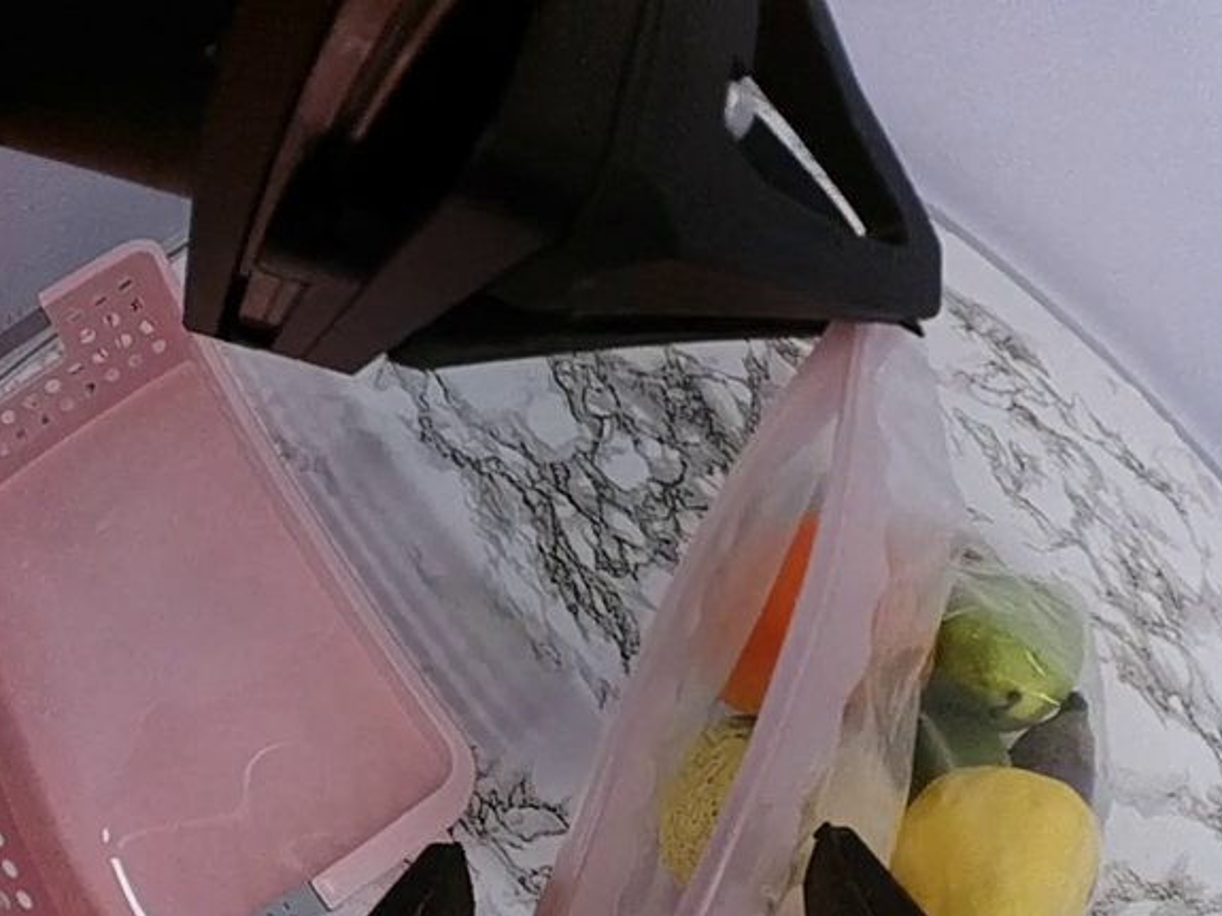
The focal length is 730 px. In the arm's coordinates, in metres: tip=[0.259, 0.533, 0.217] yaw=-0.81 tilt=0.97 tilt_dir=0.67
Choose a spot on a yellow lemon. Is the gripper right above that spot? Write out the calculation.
Yellow lemon: pixel (1002, 844)
Where the gripper would land: (561, 871)
Offset right in the picture ≈ 0.115 m
Offset up in the picture ≈ -0.001 m
Picture right, in the arm's axes = (cos(yaw), sin(yaw)) = (cos(-0.81), sin(-0.81)) = (0.689, -0.724)
Picture up, in the arm's axes = (-sin(yaw), cos(yaw)) = (0.724, 0.689)
Move = offset right · picture right + offset up · picture up = 0.115 · (0.689, -0.724) + (-0.001) · (0.724, 0.689) = (0.079, -0.084) m
Goal = tip + move = (0.259, 0.533) + (0.079, -0.084) = (0.338, 0.449) m
Distance to move = √(0.079² + (-0.084)²) = 0.115 m
Lined up (within 0.02 m)? 0.115 ≥ 0.02, so no
